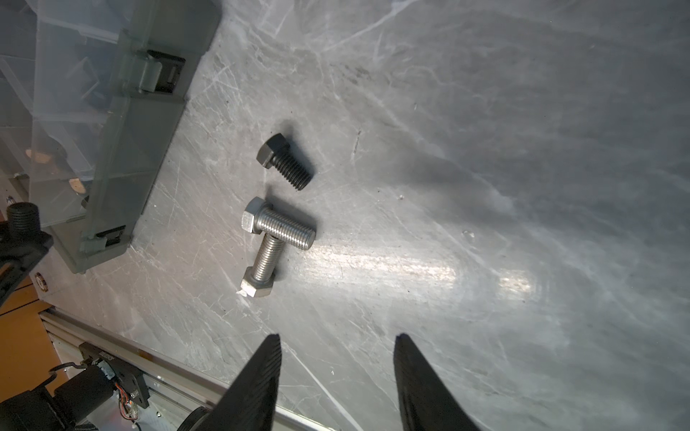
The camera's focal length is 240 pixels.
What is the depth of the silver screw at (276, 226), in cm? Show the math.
True span ~ 5.1 cm
Edge pixels: (244, 210), (312, 244)
Span in the image = sqrt((312 - 244)**2 + (244 - 210)**2) = 76 px
Distance = focal length * true span / span in the image = 240 * 5.1 / 76 = 16.1 cm
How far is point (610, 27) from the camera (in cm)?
9.3
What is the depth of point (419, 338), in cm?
16.2
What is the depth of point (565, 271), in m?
0.119
